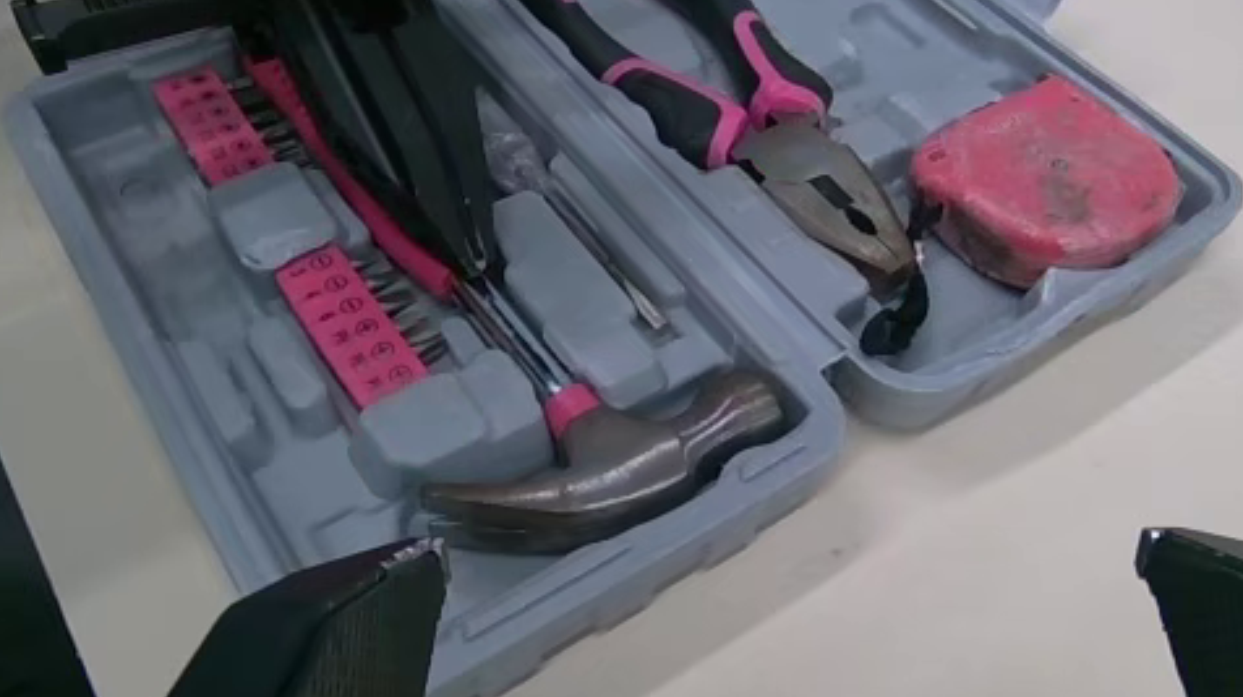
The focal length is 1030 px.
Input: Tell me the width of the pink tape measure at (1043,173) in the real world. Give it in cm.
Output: Roughly 6.0 centimetres.
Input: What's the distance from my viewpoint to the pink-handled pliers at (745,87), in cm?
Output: Roughly 27.9 centimetres.
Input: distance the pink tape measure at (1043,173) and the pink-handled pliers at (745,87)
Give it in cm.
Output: Roughly 8.3 centimetres.
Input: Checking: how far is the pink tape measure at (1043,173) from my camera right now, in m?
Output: Roughly 0.255 metres.
